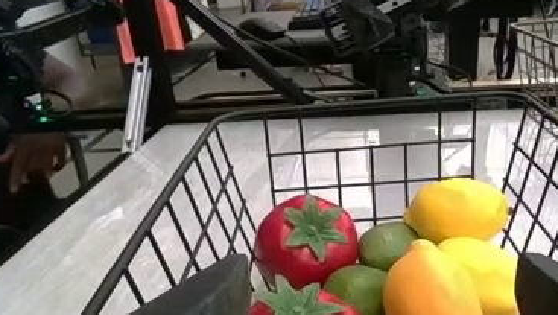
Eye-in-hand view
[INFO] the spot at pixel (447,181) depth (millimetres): 345
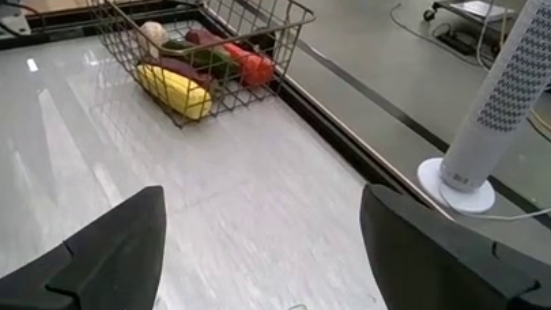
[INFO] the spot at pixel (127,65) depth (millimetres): 632
